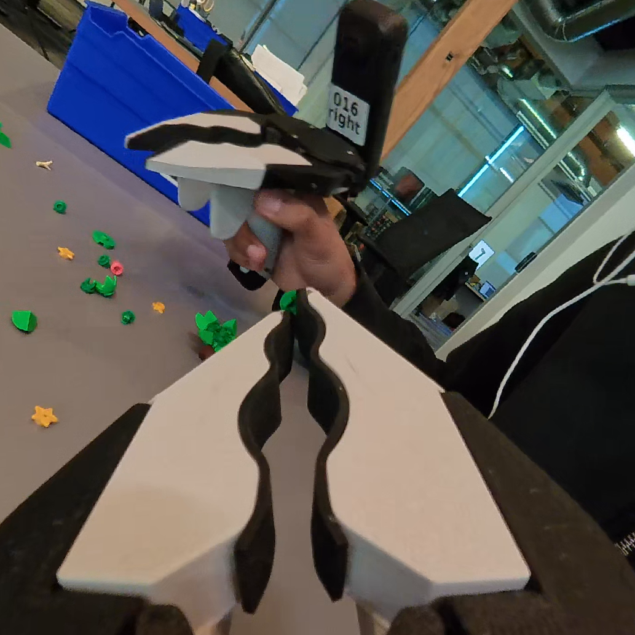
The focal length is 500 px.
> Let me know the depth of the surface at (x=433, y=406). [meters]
Around 0.094 meters.
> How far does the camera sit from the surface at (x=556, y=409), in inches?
Around 11.6 inches.
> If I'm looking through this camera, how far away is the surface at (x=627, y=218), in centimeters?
Around 300.2 centimeters.
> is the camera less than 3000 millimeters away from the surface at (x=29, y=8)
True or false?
False.
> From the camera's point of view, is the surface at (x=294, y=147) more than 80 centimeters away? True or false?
False.
